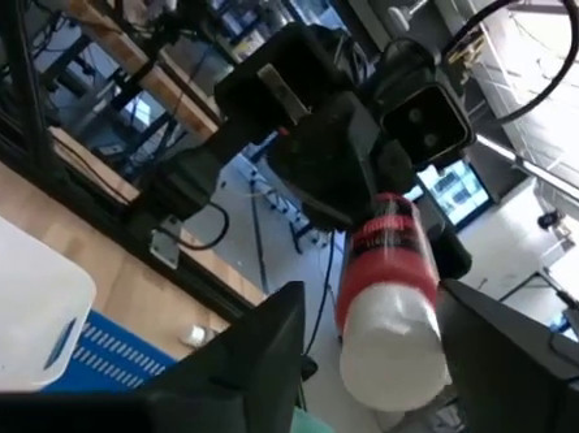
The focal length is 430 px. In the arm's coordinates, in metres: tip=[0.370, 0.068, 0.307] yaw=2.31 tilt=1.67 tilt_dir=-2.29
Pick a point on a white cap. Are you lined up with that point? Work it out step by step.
White cap: at (396, 350)
Where the gripper would land if it went straight down: (381, 303)
Gap right in the picture ≈ 0.009 m
Gap up in the picture ≈ -0.007 m
Picture right, in the arm's axes = (cos(yaw), sin(yaw)) = (cos(2.31), sin(2.31)) = (-0.674, 0.739)
Picture up, in the arm's axes = (-sin(yaw), cos(yaw)) = (-0.739, -0.674)
Move = gap right * picture right + gap up * picture up = 0.009 * (-0.674, 0.739) + (-0.007) * (-0.739, -0.674) = (-0.001, 0.011) m
Target = tip + move = (0.370, 0.068) + (-0.001, 0.011) = (0.369, 0.079) m
Length of the move = sqrt((-0.001)^2 + 0.011^2) = 0.011 m
Lined up (within 0.02 m)? 0.011 < 0.02, so yes
